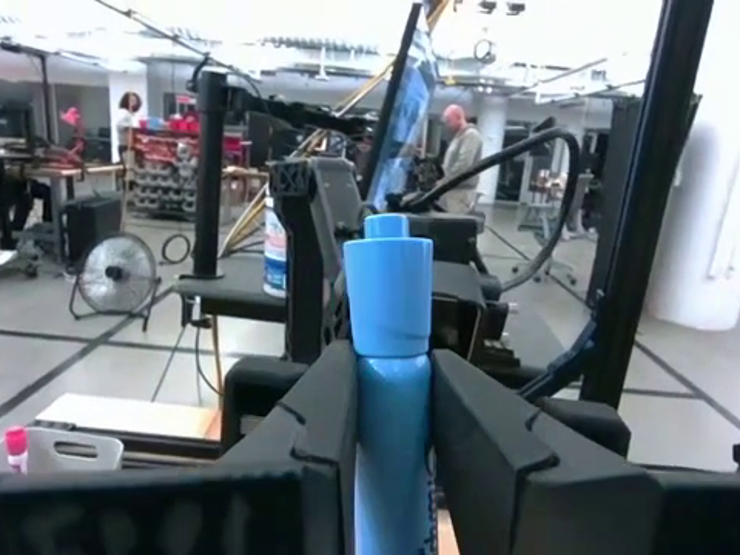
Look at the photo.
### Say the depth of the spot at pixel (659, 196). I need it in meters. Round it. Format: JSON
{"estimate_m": 0.5}

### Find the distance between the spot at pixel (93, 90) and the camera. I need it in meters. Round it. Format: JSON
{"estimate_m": 4.7}

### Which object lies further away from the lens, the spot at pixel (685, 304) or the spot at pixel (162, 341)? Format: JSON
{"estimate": "spot at pixel (685, 304)"}

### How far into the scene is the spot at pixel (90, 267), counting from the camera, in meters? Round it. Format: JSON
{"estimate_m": 3.1}

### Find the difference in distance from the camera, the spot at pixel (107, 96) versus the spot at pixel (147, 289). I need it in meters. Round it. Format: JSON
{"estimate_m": 1.6}

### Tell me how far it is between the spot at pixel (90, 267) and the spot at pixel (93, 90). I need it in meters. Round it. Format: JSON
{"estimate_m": 2.6}

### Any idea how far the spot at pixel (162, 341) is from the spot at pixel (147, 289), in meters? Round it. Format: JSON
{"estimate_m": 0.5}

